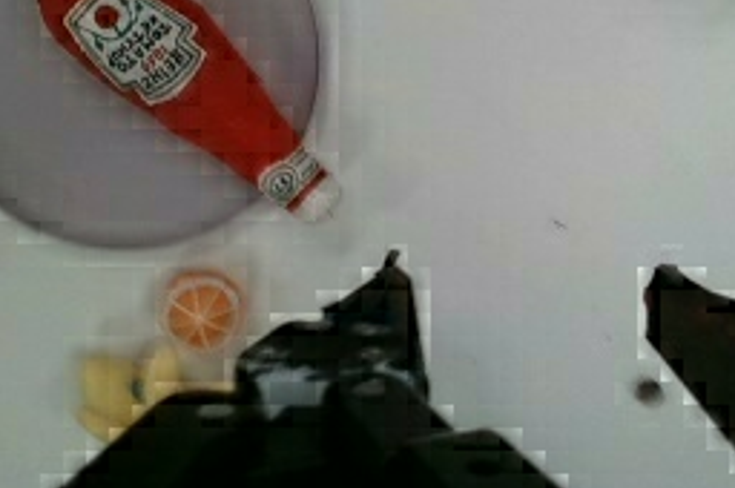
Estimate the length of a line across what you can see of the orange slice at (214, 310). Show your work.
Actual size ≈ 5.1 cm
Endpoints: (162, 310), (245, 310)
Apparent size = 245 - 162 = 83 px
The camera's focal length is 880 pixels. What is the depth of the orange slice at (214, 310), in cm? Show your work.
Depth = focal length × actual size / apparent size = 880 × 5.1 / 83 = 54.1 cm
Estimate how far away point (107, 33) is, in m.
0.506
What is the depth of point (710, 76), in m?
0.547
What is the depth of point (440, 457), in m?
0.086
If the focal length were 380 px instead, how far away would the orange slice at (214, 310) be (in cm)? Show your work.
Depth = focal length × actual size / apparent size = 380 × 5.1 / 83 = 23.3 cm
